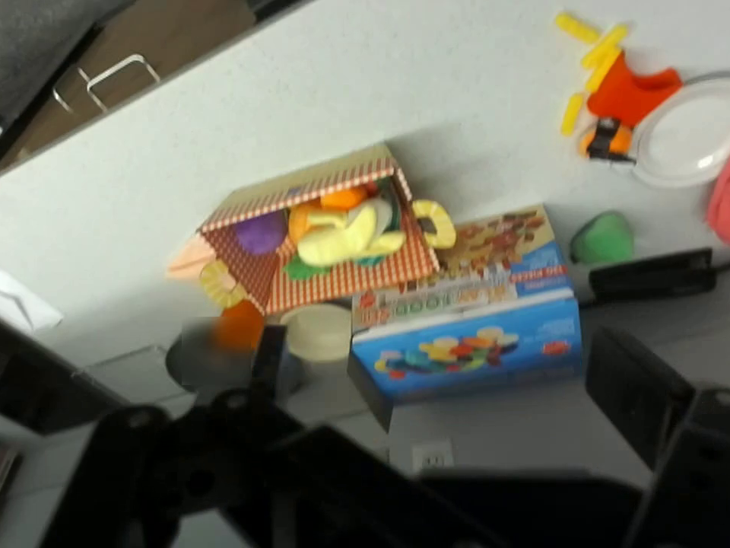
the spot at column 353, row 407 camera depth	1030 millimetres
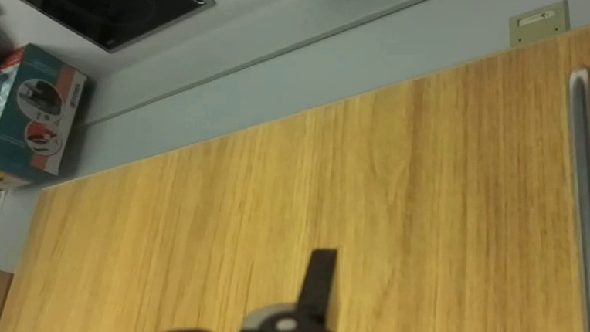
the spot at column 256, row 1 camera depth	1008 millimetres
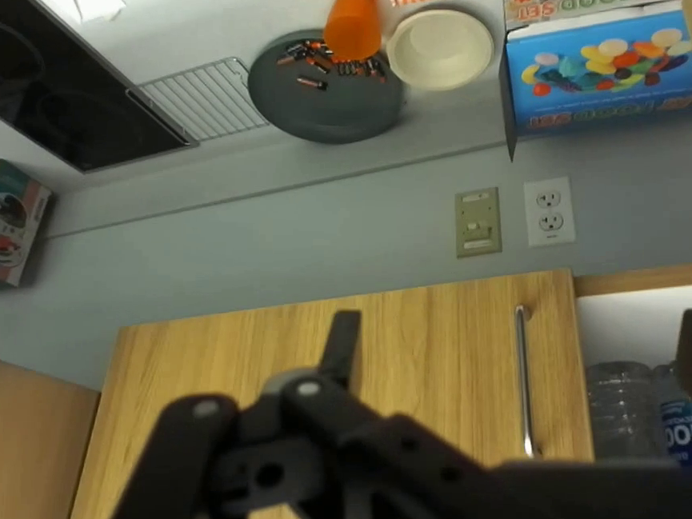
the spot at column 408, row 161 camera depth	1021 millimetres
